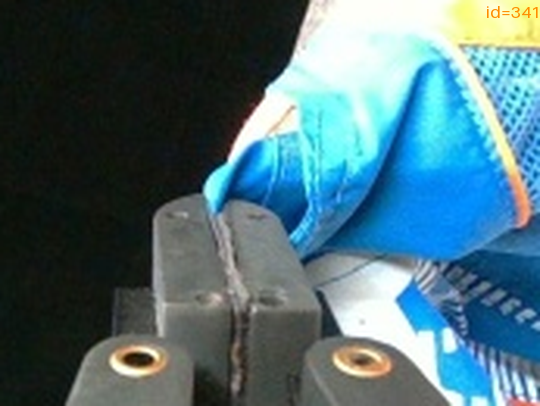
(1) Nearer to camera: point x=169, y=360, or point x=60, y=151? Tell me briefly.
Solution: Looks like point x=169, y=360.
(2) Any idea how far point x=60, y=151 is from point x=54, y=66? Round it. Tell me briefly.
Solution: Roughly 14 centimetres in a straight line.
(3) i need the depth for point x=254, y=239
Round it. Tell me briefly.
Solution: It's roughly 10 centimetres from the lens.
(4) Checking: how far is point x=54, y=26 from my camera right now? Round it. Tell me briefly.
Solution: Around 106 centimetres.
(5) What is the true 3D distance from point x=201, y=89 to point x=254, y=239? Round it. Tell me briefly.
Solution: It's about 114 centimetres.
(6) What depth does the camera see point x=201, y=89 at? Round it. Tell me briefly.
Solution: 122 centimetres or so.
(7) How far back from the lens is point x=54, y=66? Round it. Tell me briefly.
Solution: Approximately 107 centimetres.
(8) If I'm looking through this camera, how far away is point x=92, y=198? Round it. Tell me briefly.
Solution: Roughly 117 centimetres from the viewpoint.
